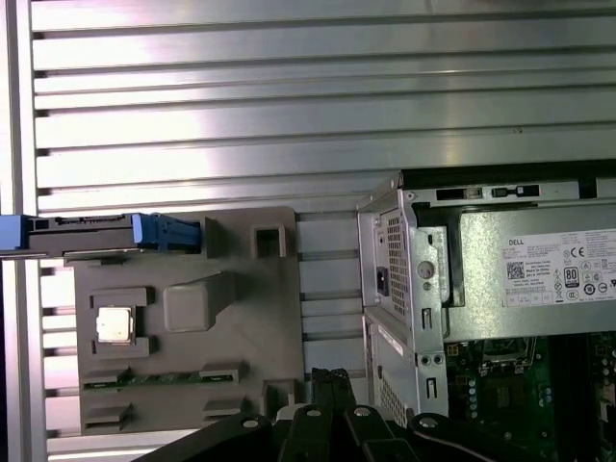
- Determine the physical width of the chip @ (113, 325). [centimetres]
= 3.3
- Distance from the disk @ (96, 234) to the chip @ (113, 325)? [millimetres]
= 166
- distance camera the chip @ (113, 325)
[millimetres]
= 352
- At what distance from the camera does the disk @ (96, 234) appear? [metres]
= 0.222
